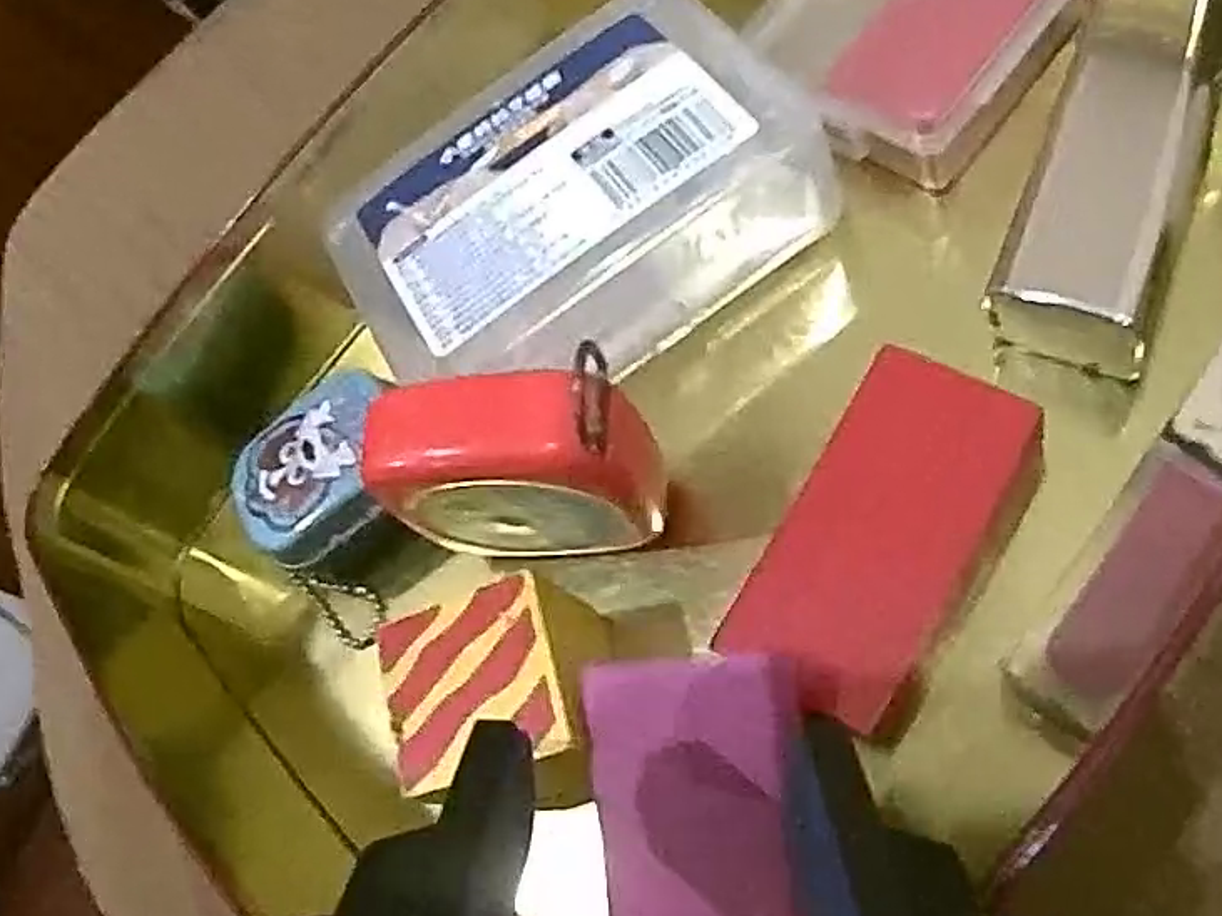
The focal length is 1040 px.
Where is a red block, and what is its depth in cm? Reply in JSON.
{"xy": [920, 485], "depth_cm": 15.6}
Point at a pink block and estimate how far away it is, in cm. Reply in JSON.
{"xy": [687, 741], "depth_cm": 14.2}
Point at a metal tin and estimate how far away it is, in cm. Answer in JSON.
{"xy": [1087, 258], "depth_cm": 15.7}
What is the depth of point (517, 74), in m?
0.19
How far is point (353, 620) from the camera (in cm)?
20.4
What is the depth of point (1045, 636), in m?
0.14
